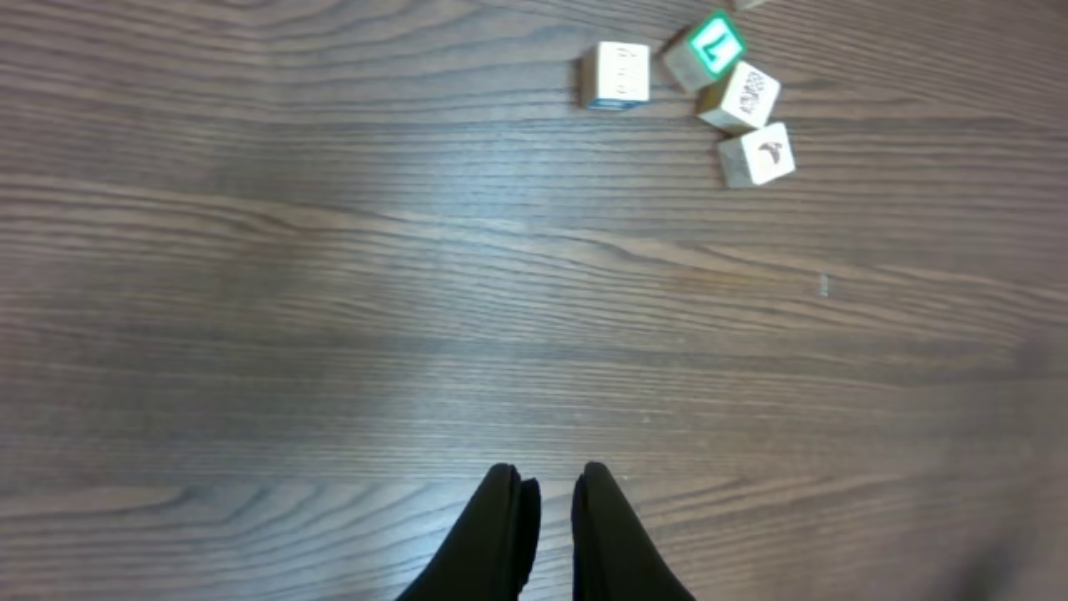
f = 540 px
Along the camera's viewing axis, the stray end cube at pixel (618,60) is 11.7 in out.
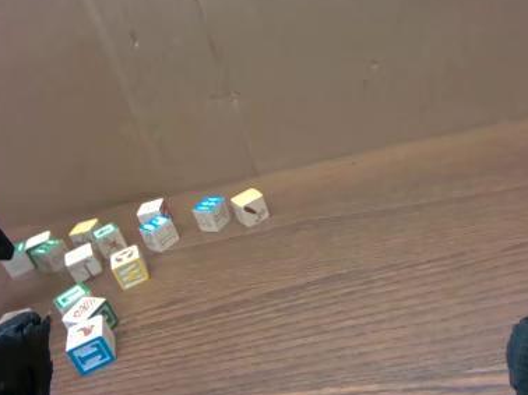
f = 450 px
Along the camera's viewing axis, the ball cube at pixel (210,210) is 20.7 in out.
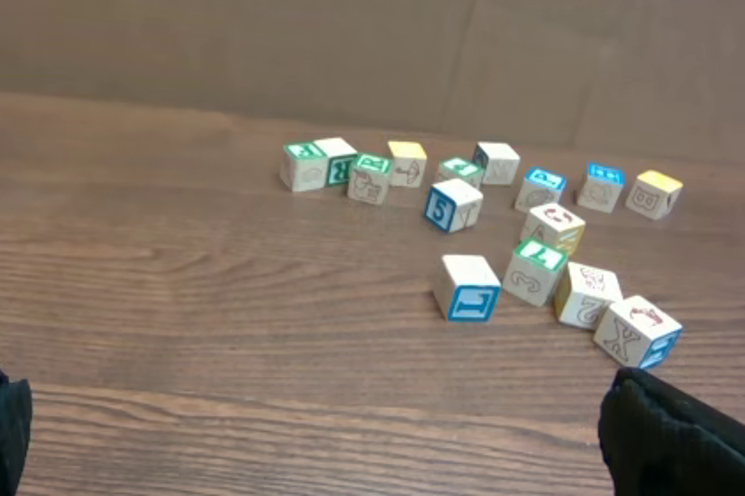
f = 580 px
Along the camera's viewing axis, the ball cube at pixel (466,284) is 13.9 in out.
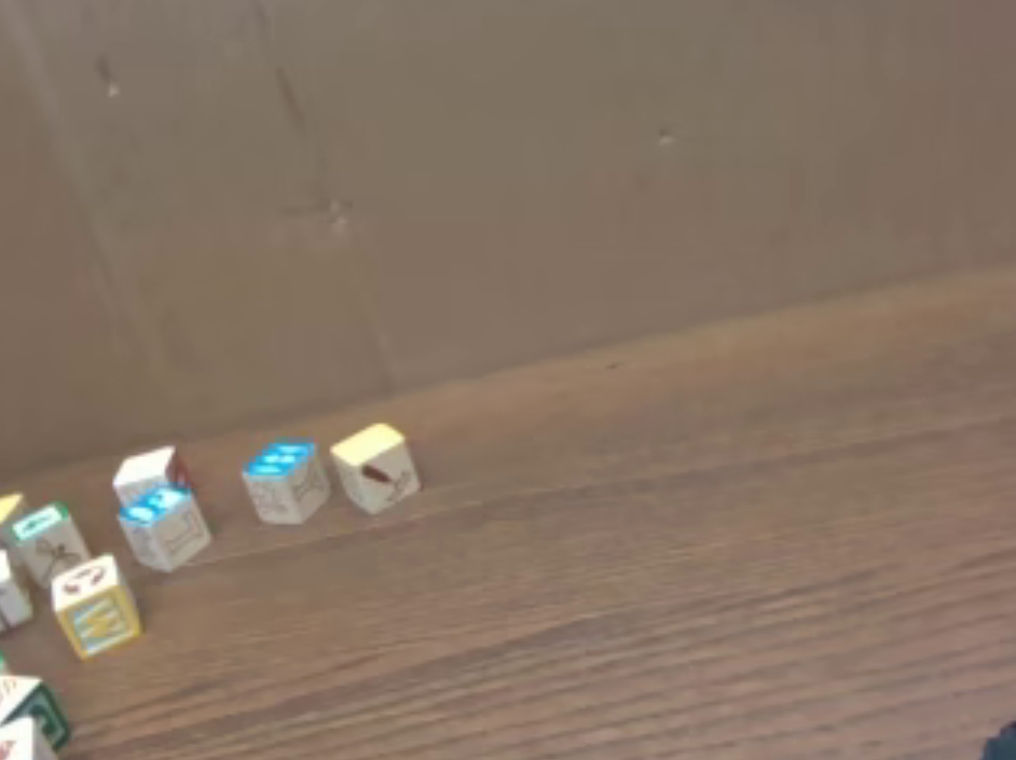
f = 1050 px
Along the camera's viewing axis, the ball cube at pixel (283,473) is 20.8 in out.
